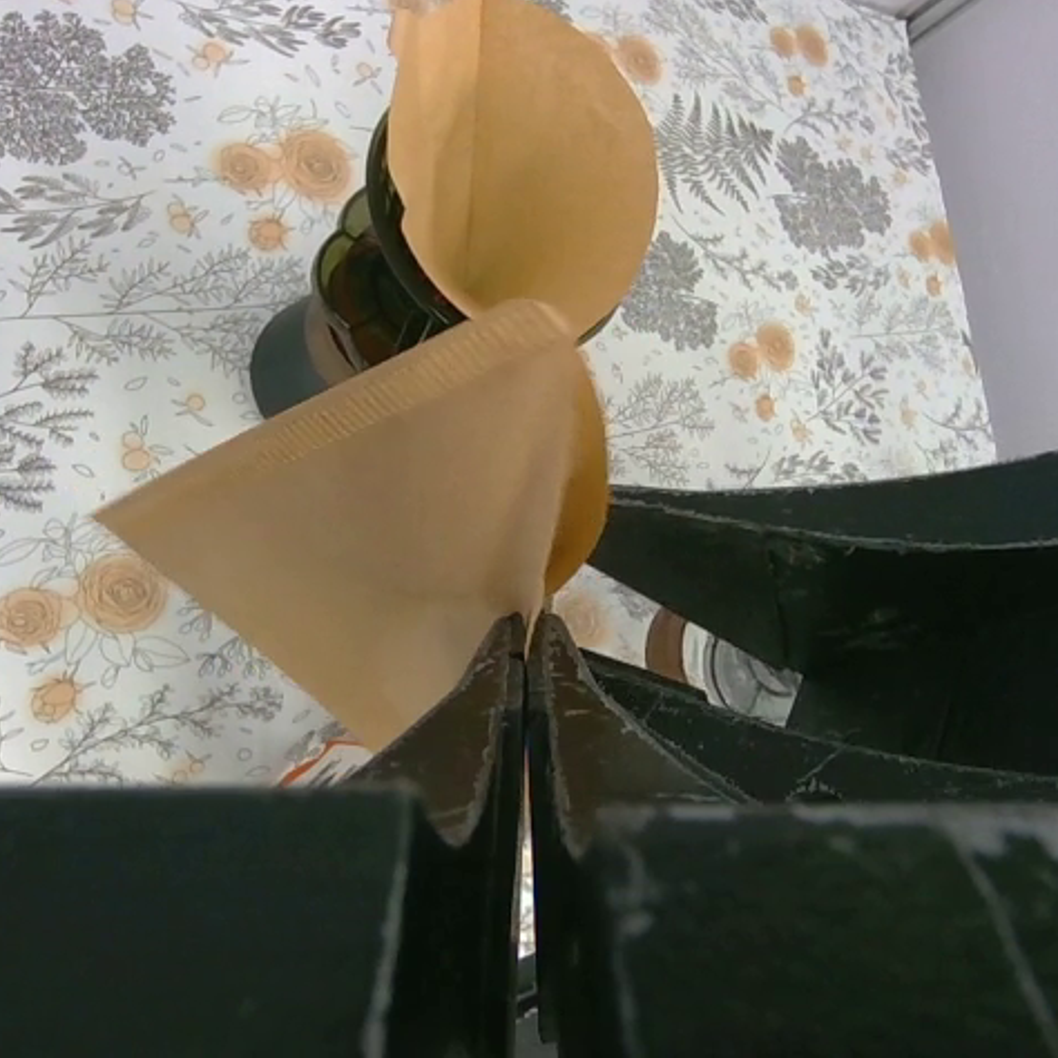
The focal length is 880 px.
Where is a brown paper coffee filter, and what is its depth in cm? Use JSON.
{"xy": [521, 164], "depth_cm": 32.3}
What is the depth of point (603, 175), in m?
0.300
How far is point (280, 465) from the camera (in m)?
0.150
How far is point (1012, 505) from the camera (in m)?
0.141
